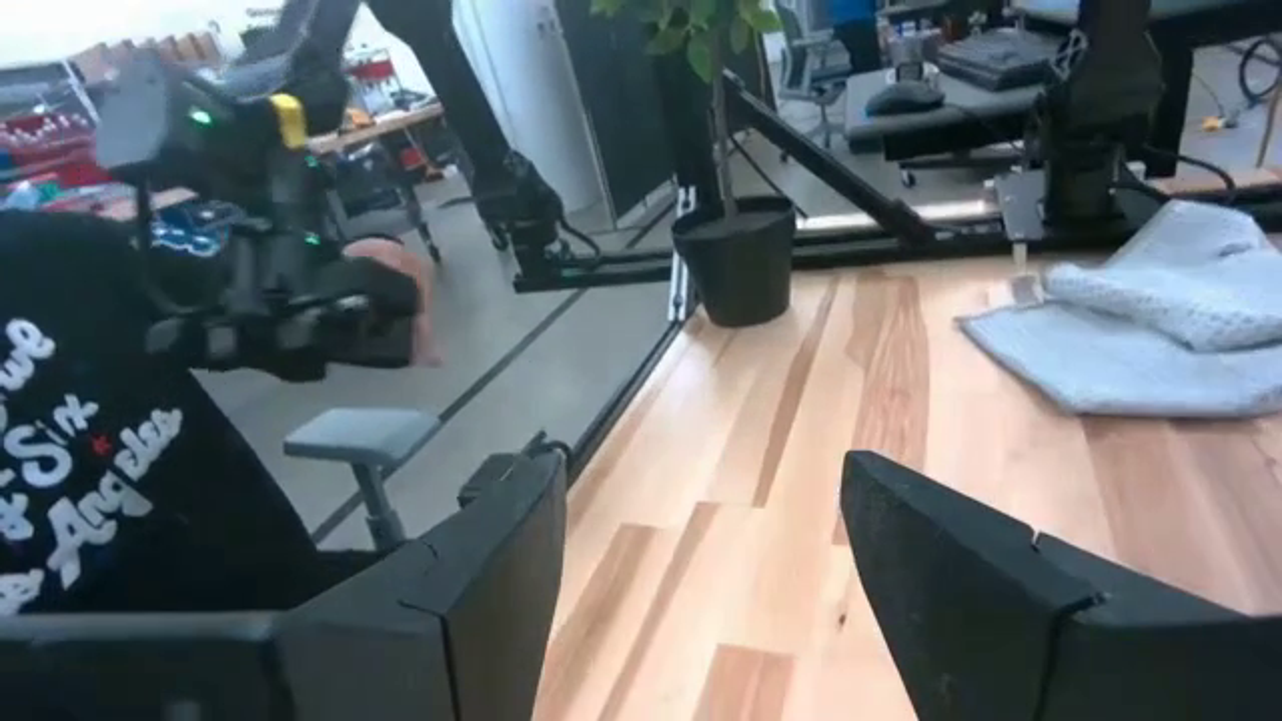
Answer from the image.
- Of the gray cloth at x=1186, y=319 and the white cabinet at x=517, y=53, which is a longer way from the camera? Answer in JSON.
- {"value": "white cabinet"}
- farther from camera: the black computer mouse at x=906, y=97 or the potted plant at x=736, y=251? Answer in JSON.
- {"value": "black computer mouse"}
